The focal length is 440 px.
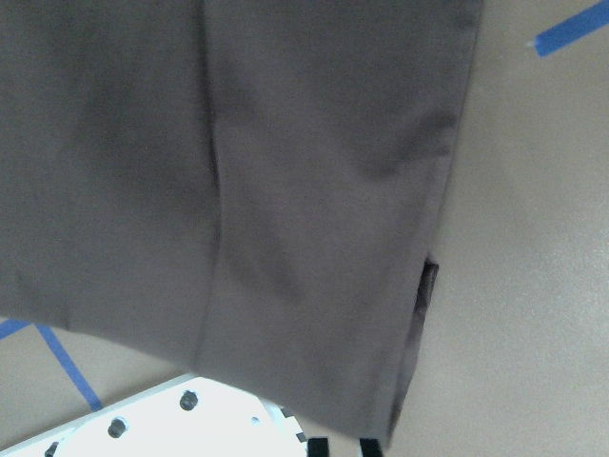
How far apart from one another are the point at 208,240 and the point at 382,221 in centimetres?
9.9

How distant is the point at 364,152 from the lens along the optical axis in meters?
0.224

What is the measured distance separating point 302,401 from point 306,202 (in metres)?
0.122

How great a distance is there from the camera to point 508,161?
215 mm

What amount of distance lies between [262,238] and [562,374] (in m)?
0.177

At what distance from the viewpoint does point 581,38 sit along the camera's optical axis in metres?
0.196

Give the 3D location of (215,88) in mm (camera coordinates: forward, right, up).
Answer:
(231, -47, 73)

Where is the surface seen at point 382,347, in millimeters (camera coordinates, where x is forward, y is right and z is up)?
(246, 43, -68)

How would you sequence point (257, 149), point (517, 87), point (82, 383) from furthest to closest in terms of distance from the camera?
point (82, 383), point (257, 149), point (517, 87)

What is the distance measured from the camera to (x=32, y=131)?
25.8 cm

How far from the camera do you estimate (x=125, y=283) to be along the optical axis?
27.1cm

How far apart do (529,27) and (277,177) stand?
0.455 feet

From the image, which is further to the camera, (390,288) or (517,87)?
(390,288)

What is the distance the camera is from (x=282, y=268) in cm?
24.8

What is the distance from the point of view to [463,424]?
0.252 m

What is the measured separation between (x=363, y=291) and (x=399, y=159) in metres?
0.074

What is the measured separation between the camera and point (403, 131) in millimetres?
218

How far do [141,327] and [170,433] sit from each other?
0.077 m

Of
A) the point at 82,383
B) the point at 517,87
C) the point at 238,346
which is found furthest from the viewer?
the point at 82,383

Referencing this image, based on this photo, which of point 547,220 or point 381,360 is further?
point 381,360

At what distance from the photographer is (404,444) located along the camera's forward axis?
0.262 metres

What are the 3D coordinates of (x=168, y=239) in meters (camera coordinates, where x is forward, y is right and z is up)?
(0.257, -0.080, -0.007)

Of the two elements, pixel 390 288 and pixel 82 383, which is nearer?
pixel 390 288
